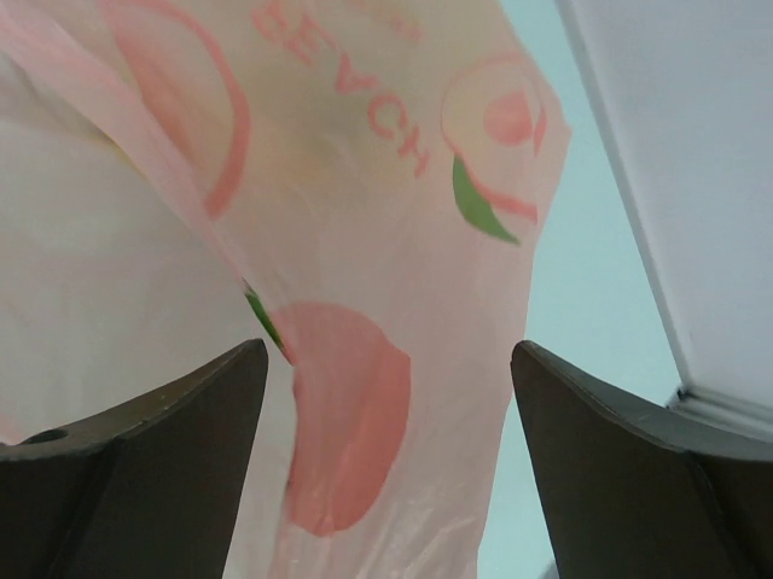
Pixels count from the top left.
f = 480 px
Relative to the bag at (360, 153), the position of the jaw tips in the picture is lower.
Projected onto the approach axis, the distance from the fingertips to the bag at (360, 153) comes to 180 mm.
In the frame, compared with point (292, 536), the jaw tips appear higher.
